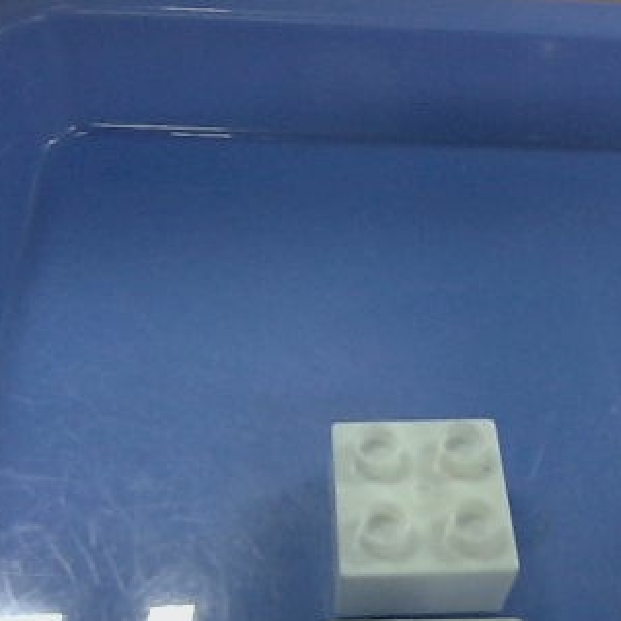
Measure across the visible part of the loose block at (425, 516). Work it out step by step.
Actual size ≈ 3.1 cm
Edge pixels: (336, 519), (509, 514)
Size in pixels = √((509 − 336)² + (519 − 514)²) = 173 px
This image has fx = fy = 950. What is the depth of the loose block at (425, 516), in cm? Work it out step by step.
Distance from the camera = focal length × actual size ÷ size in pixels = 950 × 3.1 ÷ 173 = 17.0 cm
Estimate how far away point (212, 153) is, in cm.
25.4
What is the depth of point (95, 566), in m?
0.184
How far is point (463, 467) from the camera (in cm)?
17.9
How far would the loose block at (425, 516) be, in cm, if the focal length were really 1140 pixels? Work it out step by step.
Distance from the camera = focal length × actual size ÷ size in pixels = 1140 × 3.1 ÷ 173 = 20.4 cm
